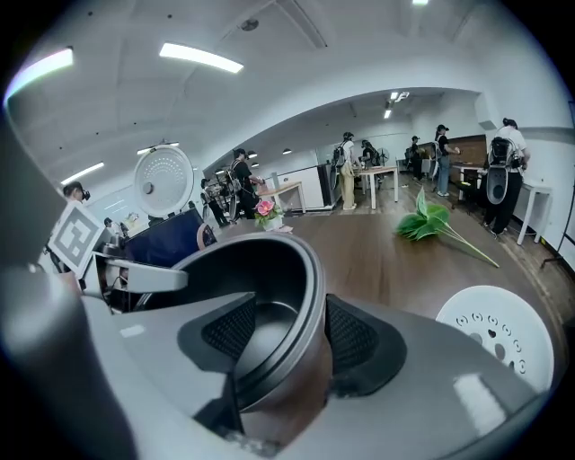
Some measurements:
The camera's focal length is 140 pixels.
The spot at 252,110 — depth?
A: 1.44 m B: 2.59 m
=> B
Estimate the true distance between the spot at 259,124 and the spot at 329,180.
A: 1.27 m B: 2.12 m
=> B
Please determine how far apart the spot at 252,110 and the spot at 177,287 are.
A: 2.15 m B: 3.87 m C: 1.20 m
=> B
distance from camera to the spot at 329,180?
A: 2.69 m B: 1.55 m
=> A
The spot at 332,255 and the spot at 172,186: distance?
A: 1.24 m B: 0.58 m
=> B
